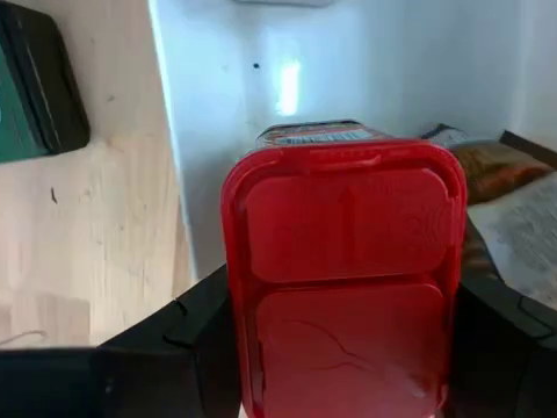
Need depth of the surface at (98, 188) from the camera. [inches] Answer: 7.5in
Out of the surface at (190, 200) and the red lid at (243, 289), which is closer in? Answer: the red lid at (243, 289)
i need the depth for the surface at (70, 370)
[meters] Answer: 0.037m
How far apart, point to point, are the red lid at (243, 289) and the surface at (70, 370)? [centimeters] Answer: 3.8cm
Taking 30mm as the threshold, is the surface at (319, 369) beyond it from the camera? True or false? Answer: true
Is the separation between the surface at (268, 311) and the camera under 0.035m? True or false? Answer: false
